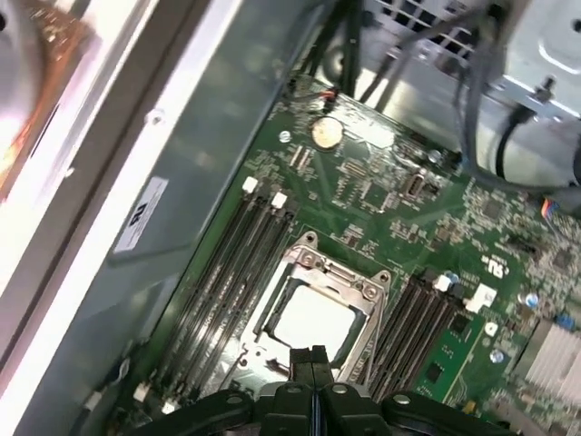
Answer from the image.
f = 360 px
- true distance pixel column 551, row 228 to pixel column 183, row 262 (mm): 244
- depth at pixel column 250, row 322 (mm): 238
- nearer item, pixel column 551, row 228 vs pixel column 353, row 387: pixel column 353, row 387
